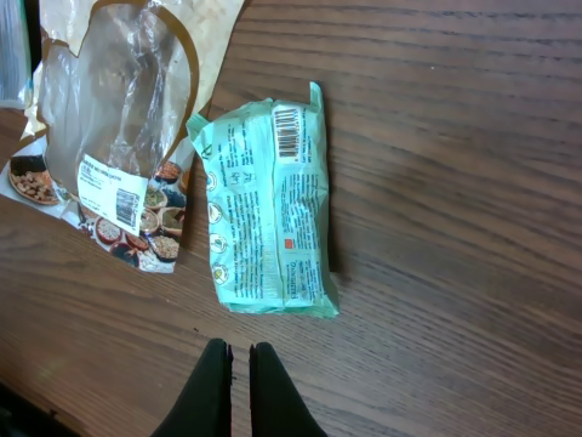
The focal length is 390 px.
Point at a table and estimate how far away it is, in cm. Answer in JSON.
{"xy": [473, 244], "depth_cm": 19.8}
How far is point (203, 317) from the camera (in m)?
0.286
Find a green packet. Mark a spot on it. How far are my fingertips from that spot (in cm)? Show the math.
Where the fingertips would meet: at (250, 361), depth ≈ 9.5 cm
Green packet: at (269, 200), depth ≈ 21.2 cm
Ahead = object depth - fingertip depth = 21.2 - 9.5 = 11.7 cm
Right of the fingertips ≈ 1.0 cm
Down from the fingertips ≈ -4.3 cm
Straight-line distance = √(ahead² + right² + down²) = √(11.7² + 1.0² + (-4.3)²) = 12.5 cm
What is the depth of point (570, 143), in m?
0.171
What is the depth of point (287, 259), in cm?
21.5
